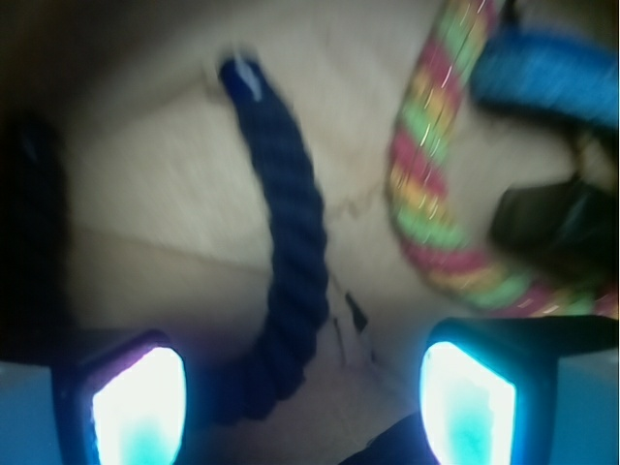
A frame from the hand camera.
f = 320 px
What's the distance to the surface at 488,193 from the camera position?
10.7 cm.
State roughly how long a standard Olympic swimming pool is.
An Olympic swimming pool is 50 meters long.
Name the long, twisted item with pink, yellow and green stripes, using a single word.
Rope
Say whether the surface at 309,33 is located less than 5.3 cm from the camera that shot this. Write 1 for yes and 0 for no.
0
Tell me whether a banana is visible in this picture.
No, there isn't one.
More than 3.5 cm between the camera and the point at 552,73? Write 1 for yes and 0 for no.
1
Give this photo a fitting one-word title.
Ropes
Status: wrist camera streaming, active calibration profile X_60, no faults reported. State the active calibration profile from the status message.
Profile X_60
